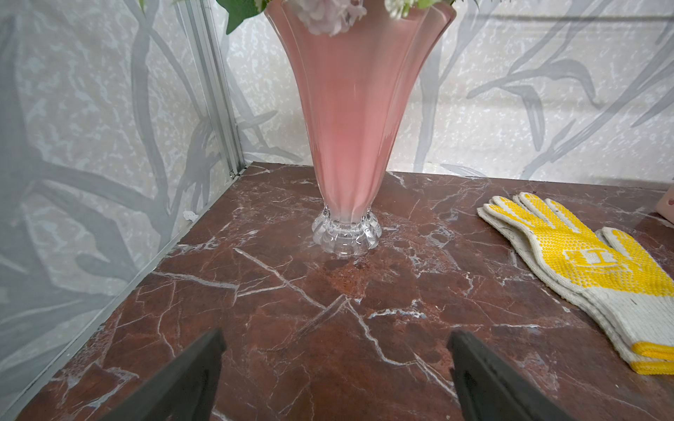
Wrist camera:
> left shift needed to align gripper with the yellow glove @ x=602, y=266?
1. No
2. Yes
1
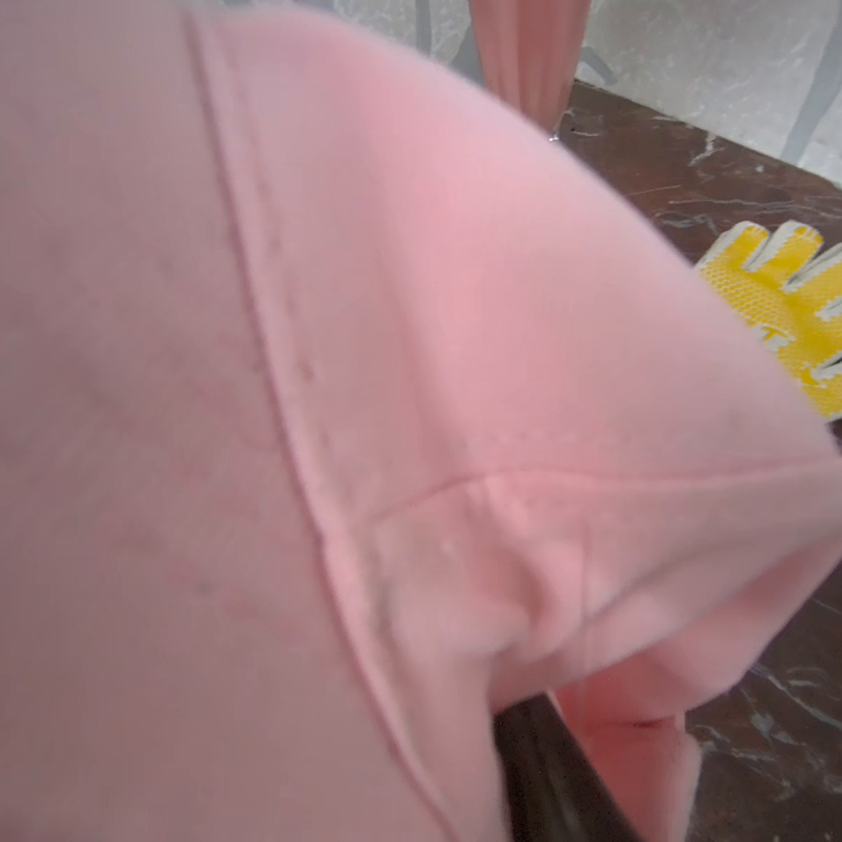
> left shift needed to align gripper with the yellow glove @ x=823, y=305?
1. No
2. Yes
1
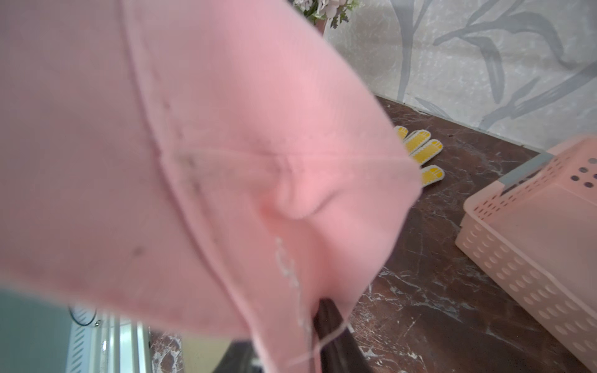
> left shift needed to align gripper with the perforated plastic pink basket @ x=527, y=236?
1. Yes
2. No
2
